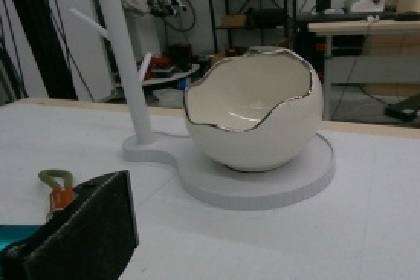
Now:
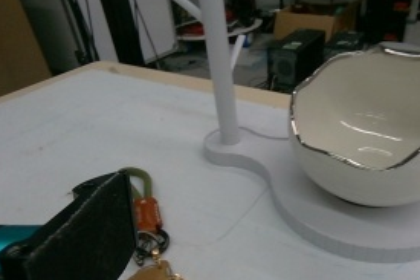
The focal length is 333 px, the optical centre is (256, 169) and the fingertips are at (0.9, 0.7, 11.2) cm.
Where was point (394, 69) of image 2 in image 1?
[261, 65]
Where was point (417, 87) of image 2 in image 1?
[280, 78]
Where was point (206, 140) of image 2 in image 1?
[125, 143]
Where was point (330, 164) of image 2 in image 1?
[213, 136]
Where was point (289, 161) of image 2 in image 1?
[194, 150]
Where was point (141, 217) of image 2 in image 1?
[60, 200]
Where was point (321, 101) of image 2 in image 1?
[214, 97]
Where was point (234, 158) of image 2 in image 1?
[148, 153]
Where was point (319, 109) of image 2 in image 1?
[214, 104]
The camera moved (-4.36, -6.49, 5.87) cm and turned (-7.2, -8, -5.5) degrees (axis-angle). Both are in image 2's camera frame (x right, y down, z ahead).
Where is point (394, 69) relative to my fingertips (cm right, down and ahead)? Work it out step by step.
Same point in image 1: (261, 65)
Lens distortion: small
Without the rotation = (261, 65) rotated by (7.2, 8, 5.5) degrees = (322, 18)
Shift in x = 322 - 394 = -72 px
Pixels from centre = 322 - 256 = 66 px
Depth = (focal length × move right - pixels from centre × move ahead) / shift = (333 × (-4.36) - 66 × 5.87) / (-72) = (-1451.88 - 387.42) / (-72) = -1839.3 / (-72) = 25.5 cm
Right of the camera = (x - centre x) × depth / focal length = (394 - 256) × 25.5 / 333 = 10.6 cm
Down from the camera = (y - centre y) × depth / focal length = (69 - 169) × 25.5 / 333 = -7.7 cm
From the fingertips = (right, down, depth) - fingertips = (10.6, -7.7, 25.5) - (0.9, 0.7, 11.2) = (9.7, -8.4, 14.3) cm
Would closing now pinch that exact spot? no
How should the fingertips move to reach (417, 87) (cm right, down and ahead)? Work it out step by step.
Same point in image 1: (280, 78)
Lens distortion: small
Without the rotation = (280, 78) rotated by (7.2, 8, 5.5) degrees = (341, 34)
Shift in x = 341 - 417 = -76 px
Pixels from centre = 341 - 256 = 85 px
Depth = (focal length × move right - pixels from centre × move ahead) / shift = (333 × (-4.36) - 85 × 5.87) / (-76) = (-1451.88 - 498.95) / (-76) = -1950.83 / (-76) = 25.7 cm
Right of the camera = (x - centre x) × depth / focal length = (417 - 256) × 25.7 / 333 = 12.4 cm
Down from the camera = (y - centre y) × depth / focal length = (87 - 169) × 25.7 / 333 = -6.3 cm
From the fingertips = (right, down, depth) - fingertips = (12.4, -6.3, 25.7) - (0.9, 0.7, 11.2) = (11.5, -7.0, 14.5) cm
Would closing now pinch that exact spot? no
